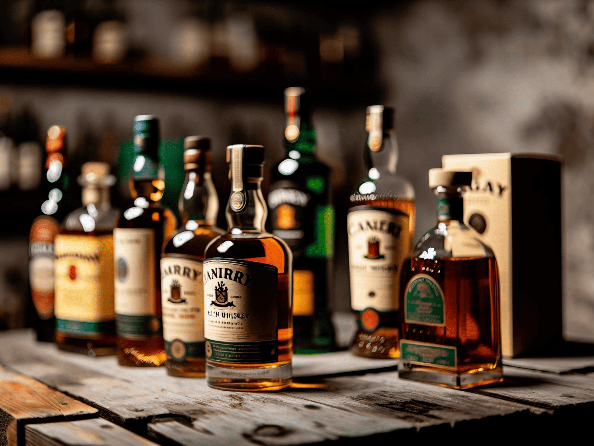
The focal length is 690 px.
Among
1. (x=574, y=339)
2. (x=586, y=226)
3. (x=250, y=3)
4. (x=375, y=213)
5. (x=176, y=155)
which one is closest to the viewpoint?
(x=375, y=213)

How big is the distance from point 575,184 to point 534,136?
0.25m

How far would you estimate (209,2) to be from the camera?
10.2ft

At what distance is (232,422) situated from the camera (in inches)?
28.7

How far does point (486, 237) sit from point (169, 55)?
2.22 meters

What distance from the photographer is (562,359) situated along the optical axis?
3.62ft

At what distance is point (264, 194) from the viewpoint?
10.00ft

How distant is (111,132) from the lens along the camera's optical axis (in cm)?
283

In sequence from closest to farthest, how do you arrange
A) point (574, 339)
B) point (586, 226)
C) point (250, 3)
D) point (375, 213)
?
point (375, 213)
point (574, 339)
point (586, 226)
point (250, 3)

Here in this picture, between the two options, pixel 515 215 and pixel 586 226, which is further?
pixel 586 226

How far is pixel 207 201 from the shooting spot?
3.25 feet

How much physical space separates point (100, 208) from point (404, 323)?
0.59m

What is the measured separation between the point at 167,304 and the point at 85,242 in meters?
0.26

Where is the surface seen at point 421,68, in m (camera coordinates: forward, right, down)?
(3.15, 0.56, -0.69)

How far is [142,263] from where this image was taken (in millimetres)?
1035

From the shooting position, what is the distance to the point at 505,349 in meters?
1.12

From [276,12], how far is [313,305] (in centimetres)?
242

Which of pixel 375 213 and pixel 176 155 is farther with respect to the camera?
pixel 176 155

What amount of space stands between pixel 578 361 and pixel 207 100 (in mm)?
2289

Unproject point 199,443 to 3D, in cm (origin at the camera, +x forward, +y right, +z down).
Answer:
(66, -9, 21)

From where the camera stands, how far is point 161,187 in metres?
1.09

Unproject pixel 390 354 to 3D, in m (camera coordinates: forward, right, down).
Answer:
(1.13, 0.15, 0.21)

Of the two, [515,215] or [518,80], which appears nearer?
[515,215]
